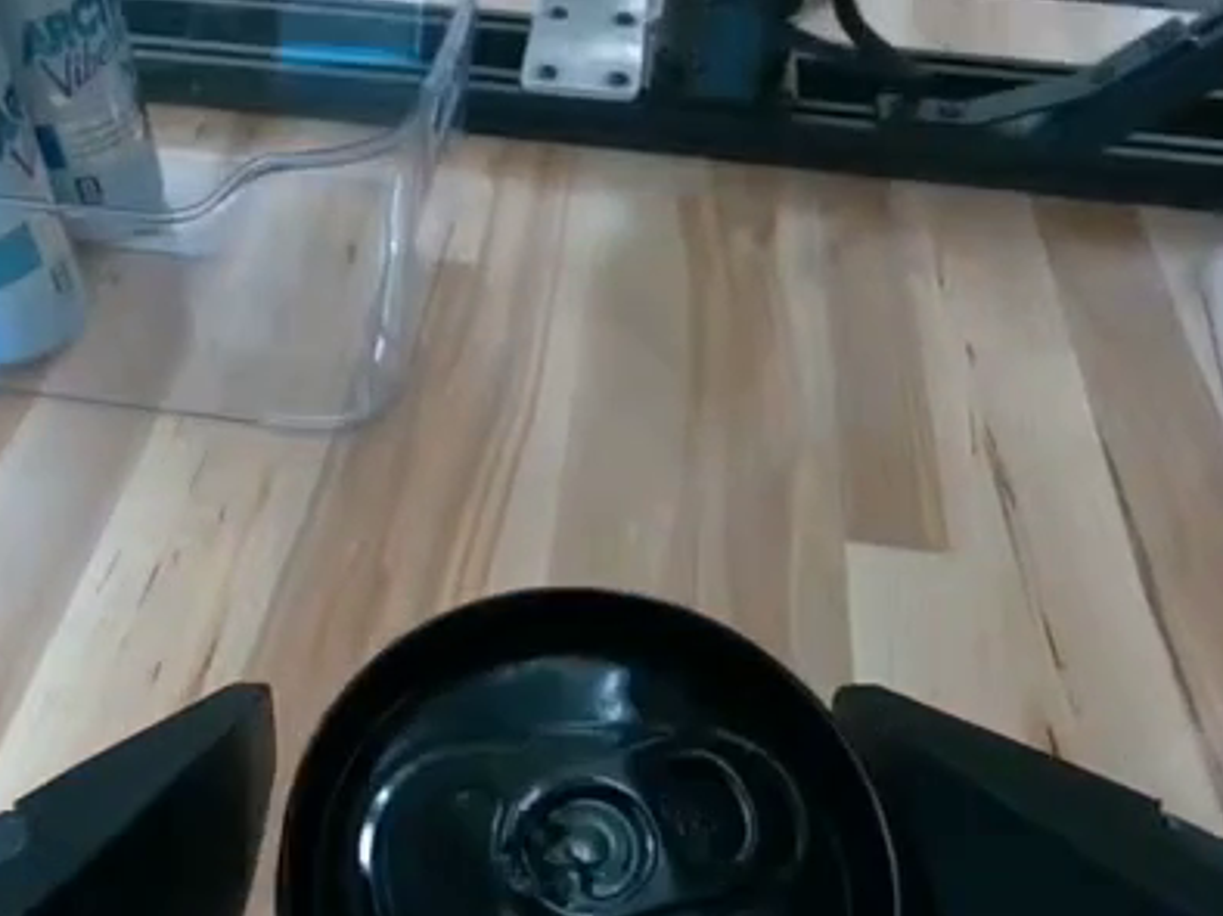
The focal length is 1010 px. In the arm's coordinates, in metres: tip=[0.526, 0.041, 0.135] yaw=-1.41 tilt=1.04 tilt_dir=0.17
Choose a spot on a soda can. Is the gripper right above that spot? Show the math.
Soda can: pixel (591, 846)
Going straight down, the gripper lands at: (568, 732)
Gap right in the image ≈ 0.001 m
Gap up in the image ≈ -0.018 m
Image right, in the arm's axes = (cos(yaw), sin(yaw)) = (cos(-1.41), sin(-1.41)) = (0.160, -0.987)
Image up, in the arm's axes = (-sin(yaw), cos(yaw)) = (0.987, 0.160)
Move = gap right · image right + gap up · image up = 0.001 · (0.160, -0.987) + (-0.018) · (0.987, 0.160) = (-0.018, -0.004) m
Target = tip + move = (0.526, 0.041) + (-0.018, -0.004) = (0.508, 0.037) m
Distance to move = √((-0.018)² + (-0.004)²) = 0.018 m
Lined up (within 0.02 m)? 0.018 < 0.02, so yes
